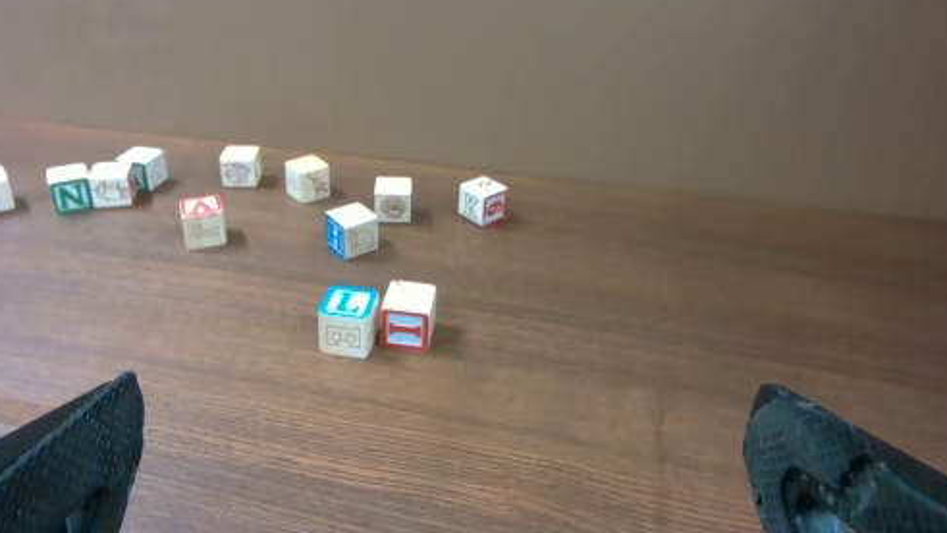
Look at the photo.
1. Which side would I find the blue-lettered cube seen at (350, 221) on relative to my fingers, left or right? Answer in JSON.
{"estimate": "left"}
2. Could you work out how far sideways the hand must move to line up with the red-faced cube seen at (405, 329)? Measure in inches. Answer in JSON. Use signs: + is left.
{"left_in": 1.0}
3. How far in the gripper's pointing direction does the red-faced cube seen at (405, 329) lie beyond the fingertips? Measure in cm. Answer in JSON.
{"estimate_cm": 23.8}
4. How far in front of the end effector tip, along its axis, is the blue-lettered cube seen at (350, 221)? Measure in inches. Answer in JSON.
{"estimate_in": 13.5}
